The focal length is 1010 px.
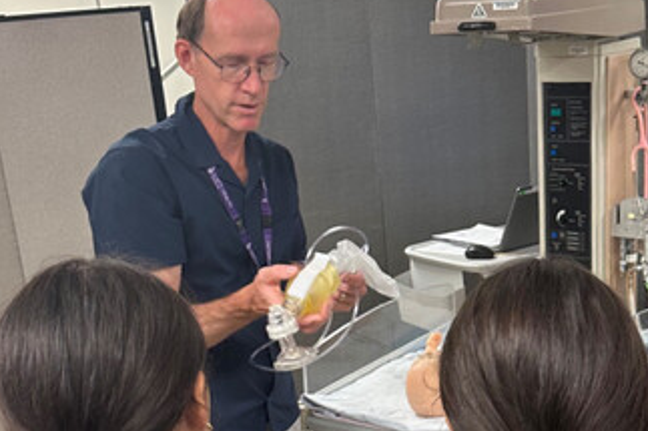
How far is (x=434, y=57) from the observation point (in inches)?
147

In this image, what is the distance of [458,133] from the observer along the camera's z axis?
3801 mm

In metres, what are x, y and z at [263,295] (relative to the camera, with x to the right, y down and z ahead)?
(-0.11, 0.14, 1.82)

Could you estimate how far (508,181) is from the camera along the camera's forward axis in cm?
387

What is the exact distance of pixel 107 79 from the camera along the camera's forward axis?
9.85 ft

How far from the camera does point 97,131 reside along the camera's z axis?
3004mm

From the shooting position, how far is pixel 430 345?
2.15 metres

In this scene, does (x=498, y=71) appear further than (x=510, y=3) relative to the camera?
Yes

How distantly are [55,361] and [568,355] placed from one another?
1.67ft

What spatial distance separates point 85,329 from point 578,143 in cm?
130

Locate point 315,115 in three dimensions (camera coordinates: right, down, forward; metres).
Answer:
(-0.03, -0.36, 3.63)

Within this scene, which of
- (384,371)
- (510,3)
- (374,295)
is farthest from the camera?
(374,295)

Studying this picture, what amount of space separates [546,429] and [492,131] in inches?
116

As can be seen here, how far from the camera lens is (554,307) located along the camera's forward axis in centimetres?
98

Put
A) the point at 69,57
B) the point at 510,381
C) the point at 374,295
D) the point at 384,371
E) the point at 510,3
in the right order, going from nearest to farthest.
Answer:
1. the point at 510,381
2. the point at 510,3
3. the point at 384,371
4. the point at 69,57
5. the point at 374,295

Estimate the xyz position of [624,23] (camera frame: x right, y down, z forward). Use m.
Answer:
(0.60, -0.38, 1.99)

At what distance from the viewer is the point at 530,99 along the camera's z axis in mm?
3810

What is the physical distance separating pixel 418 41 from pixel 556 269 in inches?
108

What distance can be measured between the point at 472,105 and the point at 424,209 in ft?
1.42

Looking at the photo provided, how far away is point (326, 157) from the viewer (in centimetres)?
367

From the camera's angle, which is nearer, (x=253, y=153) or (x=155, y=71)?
(x=253, y=153)

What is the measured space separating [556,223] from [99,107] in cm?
148

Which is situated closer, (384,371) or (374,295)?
(384,371)
